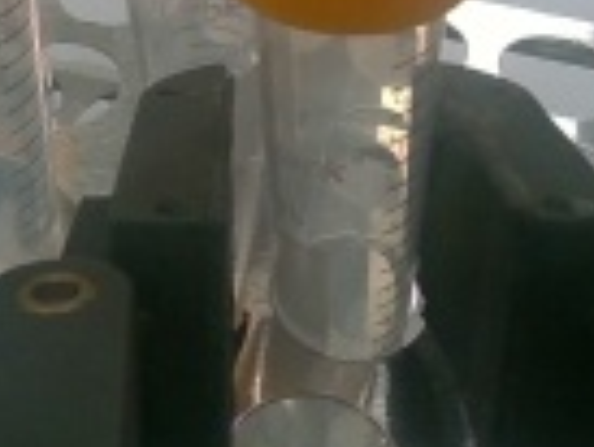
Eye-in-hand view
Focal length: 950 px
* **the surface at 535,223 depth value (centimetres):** 7.4
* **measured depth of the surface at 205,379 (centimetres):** 7.9
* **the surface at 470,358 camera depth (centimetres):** 8.5
